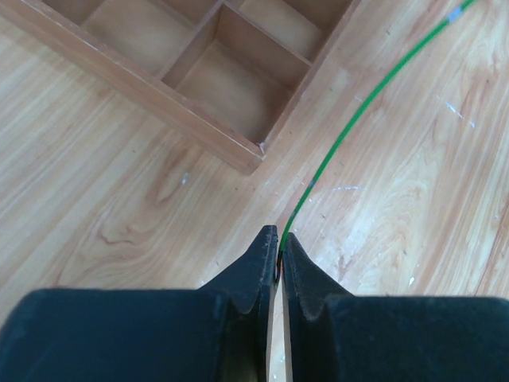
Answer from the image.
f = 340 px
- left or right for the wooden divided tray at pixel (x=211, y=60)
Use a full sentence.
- To center on the wooden divided tray, the arm must translate left.
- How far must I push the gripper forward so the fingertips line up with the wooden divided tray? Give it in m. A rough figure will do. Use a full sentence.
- The forward distance from the fingertips along the approach axis to the wooden divided tray is 0.19 metres.
